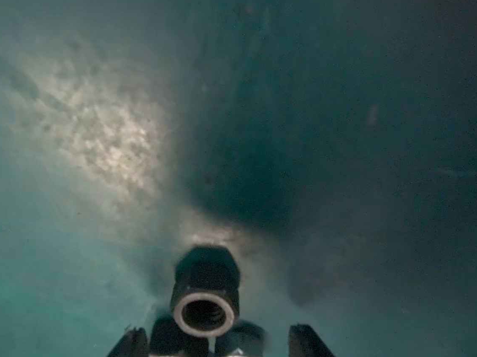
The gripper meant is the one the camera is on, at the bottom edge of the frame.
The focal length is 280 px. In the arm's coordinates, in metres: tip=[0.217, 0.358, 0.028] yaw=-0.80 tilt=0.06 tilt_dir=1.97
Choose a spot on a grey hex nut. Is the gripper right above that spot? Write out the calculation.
Grey hex nut: pixel (204, 302)
Spot straight below the gripper: (213, 318)
Offset right in the picture: about -0.003 m
Offset up in the picture: about 0.014 m
Picture right, in the arm's axes = (cos(yaw), sin(yaw)) = (cos(-0.80), sin(-0.80)) = (0.697, -0.717)
Picture up, in the arm's axes = (-sin(yaw), cos(yaw)) = (0.717, 0.697)
Move = offset right * picture right + offset up * picture up = -0.003 * (0.697, -0.717) + 0.014 * (0.717, 0.697) = (0.008, 0.012) m
Goal = tip + move = (0.217, 0.358) + (0.008, 0.012) = (0.225, 0.370) m
Length of the move = sqrt(0.008^2 + 0.012^2) = 0.014 m
Lined up (within 0.02 m)? 0.014 < 0.02, so yes
